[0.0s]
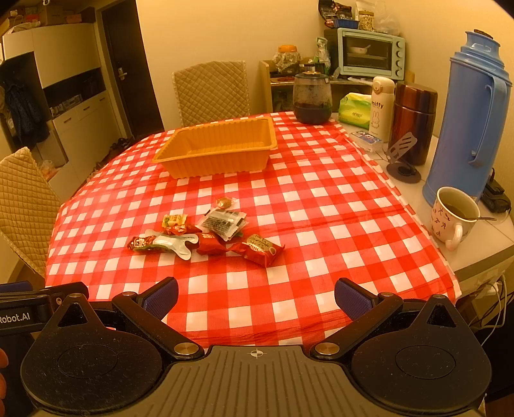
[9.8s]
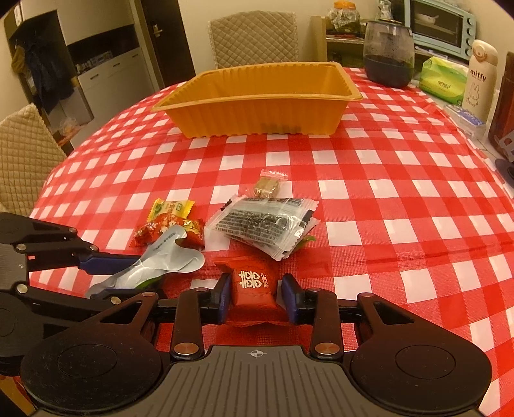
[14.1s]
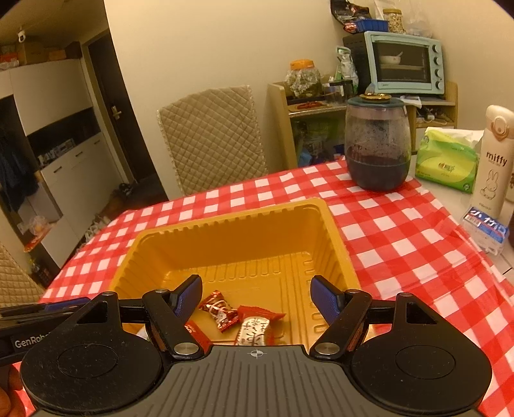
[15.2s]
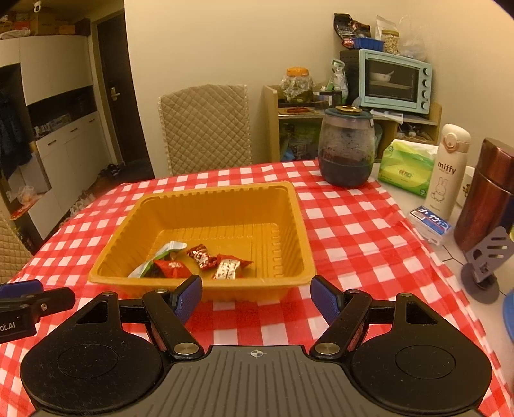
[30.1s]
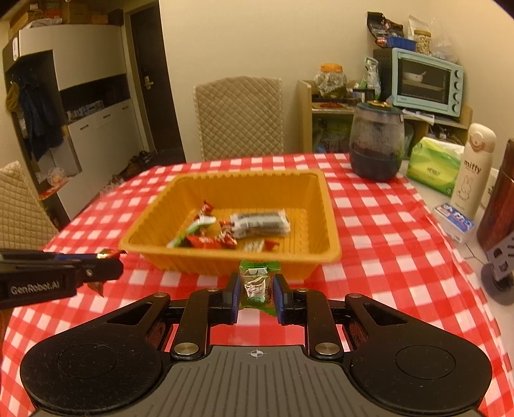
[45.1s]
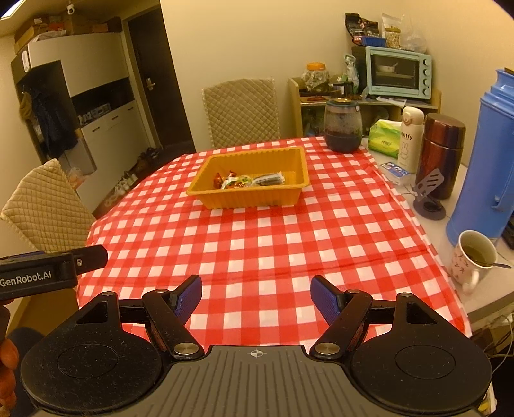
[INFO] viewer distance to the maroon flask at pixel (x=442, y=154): 41.2 cm
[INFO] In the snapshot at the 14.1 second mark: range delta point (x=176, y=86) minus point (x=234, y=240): 72.8 cm
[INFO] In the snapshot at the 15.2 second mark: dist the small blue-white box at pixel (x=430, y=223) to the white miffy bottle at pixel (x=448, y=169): 10.6 cm
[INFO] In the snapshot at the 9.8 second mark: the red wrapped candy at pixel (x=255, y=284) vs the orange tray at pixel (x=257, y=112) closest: the red wrapped candy
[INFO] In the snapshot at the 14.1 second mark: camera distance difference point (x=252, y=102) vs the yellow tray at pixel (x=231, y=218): 63.4 cm
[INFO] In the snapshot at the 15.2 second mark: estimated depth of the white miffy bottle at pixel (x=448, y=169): 32.1 cm
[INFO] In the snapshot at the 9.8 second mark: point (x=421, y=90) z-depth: 42.1 cm
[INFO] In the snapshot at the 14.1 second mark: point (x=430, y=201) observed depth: 32.9 cm
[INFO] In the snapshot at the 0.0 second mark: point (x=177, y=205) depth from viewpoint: 45.7 cm
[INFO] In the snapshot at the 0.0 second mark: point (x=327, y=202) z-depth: 41.6 cm
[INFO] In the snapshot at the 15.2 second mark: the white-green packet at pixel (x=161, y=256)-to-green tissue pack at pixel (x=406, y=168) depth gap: 13.7 cm
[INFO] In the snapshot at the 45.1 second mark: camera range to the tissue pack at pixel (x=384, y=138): 65.6 cm
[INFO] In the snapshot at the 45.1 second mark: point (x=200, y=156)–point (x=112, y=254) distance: 48.9 cm
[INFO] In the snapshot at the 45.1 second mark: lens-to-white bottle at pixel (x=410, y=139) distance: 51.7 cm
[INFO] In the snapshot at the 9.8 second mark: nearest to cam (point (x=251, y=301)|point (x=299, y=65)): point (x=251, y=301)
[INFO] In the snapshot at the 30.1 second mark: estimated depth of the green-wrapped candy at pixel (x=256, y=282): 13.4 cm
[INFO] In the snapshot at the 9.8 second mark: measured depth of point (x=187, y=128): 31.1 cm
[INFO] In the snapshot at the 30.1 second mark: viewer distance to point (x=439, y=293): 23.6 cm
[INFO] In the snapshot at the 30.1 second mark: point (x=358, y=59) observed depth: 101.4 cm
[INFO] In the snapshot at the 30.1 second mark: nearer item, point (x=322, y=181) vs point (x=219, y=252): point (x=219, y=252)
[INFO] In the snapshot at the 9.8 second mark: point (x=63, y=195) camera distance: 30.7 cm
